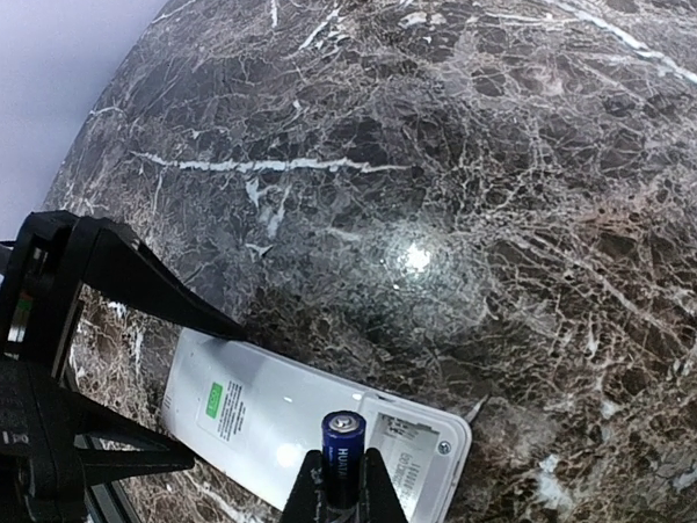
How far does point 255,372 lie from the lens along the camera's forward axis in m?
0.157

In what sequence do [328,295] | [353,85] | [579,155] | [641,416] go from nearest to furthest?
[641,416] → [579,155] → [328,295] → [353,85]

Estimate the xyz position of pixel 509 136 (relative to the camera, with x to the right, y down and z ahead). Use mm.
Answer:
(63, -49, 143)

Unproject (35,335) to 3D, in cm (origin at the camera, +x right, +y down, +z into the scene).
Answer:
(-10.9, 2.6, 10.7)

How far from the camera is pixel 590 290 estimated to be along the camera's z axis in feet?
0.368

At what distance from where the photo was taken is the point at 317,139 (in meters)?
0.195

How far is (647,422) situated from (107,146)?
1.581ft

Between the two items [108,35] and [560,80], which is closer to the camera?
[560,80]

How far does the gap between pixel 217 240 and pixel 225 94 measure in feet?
0.395

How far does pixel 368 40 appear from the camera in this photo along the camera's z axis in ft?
0.661

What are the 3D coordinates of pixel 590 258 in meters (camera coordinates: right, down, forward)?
(0.080, -0.001, 0.115)

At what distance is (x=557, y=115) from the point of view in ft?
0.441

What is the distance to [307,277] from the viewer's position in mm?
171

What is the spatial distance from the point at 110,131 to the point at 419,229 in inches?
15.55

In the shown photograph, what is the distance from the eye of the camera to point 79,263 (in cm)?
11.5

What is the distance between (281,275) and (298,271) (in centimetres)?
1.0

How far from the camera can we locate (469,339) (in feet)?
0.422

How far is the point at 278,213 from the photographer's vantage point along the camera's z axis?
0.192 meters

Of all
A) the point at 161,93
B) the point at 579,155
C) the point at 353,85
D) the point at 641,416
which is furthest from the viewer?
the point at 161,93

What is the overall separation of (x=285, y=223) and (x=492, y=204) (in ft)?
0.314

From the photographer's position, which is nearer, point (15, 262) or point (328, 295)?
point (15, 262)

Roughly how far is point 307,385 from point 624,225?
0.127 meters

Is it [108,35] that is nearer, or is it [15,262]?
[15,262]
